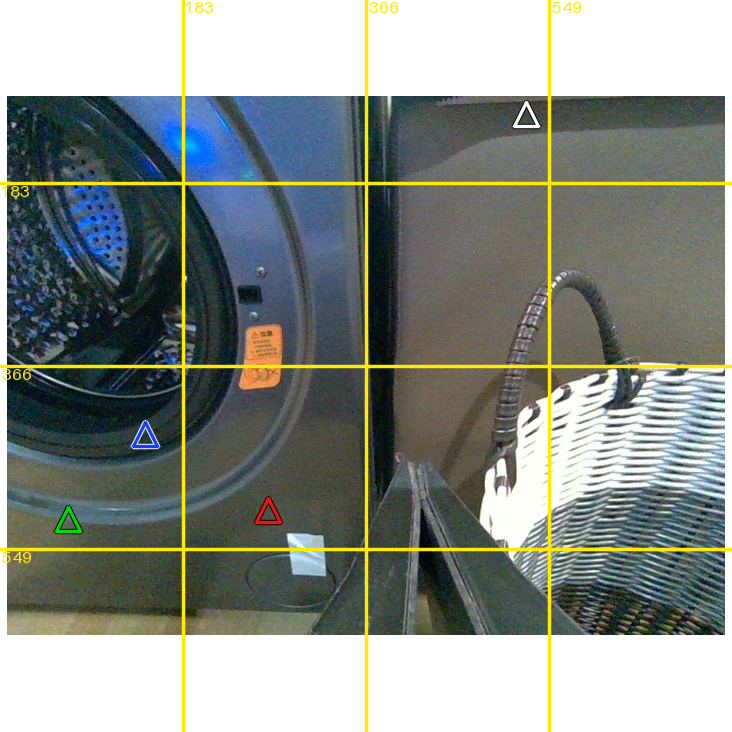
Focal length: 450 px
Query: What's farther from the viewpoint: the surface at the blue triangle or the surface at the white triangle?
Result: The surface at the blue triangle
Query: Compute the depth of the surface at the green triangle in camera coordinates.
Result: ~48.0 cm
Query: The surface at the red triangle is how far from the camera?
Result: ~44.8 cm
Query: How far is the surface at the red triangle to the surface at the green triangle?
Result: ~22.9 cm
